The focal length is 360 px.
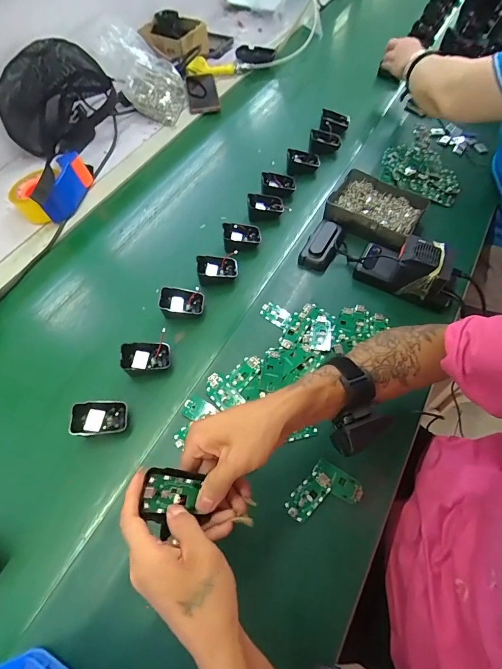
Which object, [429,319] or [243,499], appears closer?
[243,499]

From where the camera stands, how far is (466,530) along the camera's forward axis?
0.432m

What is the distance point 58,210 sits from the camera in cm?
68.6

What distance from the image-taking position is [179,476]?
334mm

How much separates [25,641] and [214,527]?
0.240 meters

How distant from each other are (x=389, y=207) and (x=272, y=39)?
3.050 feet

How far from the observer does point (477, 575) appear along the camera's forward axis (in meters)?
0.381

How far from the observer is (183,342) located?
569 mm

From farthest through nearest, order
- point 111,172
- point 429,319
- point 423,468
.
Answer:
1. point 111,172
2. point 429,319
3. point 423,468

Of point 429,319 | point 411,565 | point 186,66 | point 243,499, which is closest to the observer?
point 243,499

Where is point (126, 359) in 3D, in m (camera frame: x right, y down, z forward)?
(-0.179, 0.035, 0.510)

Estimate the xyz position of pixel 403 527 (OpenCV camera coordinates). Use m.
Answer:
(0.209, 0.264, 0.486)

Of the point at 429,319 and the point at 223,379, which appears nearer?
the point at 223,379

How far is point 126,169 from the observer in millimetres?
820

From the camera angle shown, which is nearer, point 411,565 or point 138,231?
point 411,565

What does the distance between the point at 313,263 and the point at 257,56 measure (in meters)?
0.764

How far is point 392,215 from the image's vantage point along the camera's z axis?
0.645 m

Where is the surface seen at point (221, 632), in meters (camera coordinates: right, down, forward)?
(-0.022, 0.218, 0.260)

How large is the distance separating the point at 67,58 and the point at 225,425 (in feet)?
2.938

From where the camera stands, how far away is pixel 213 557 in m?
0.287

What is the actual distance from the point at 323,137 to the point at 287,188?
0.568 ft

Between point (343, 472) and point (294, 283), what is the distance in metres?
0.305

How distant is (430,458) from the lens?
544 millimetres
